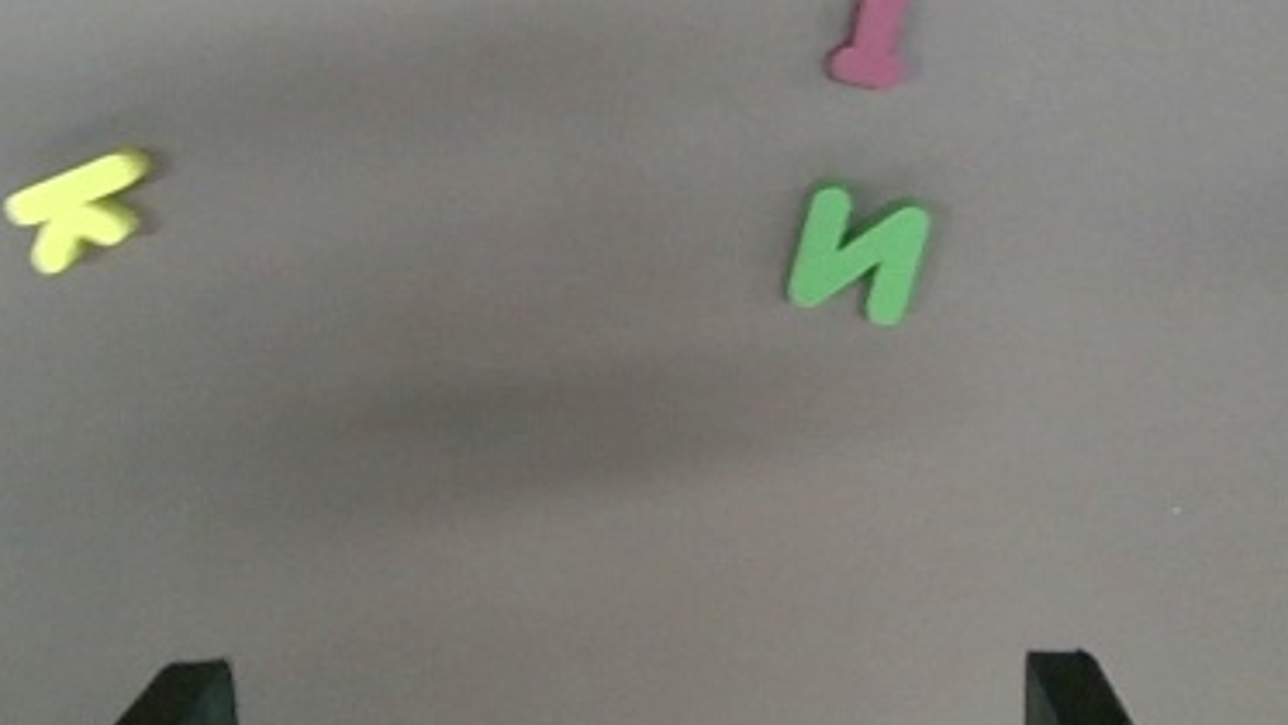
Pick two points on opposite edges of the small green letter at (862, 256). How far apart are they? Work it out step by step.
Physical size ~ 3.0 cm
Endpoints: (798, 241), (916, 269)
Apparent size = sqrt((916 - 798)**2 + (269 - 241)**2) = 121 px
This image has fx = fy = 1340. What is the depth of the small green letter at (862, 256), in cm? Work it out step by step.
Depth = focal length * physical size / apparent size = 1340 * 3.0 / 121 = 33.2 cm
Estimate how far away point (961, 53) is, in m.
0.33
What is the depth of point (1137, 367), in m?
0.35
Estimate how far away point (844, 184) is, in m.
0.34
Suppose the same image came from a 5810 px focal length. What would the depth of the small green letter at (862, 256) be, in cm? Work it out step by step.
Depth = focal length * physical size / apparent size = 5810 * 3.0 / 121 = 144.0 cm
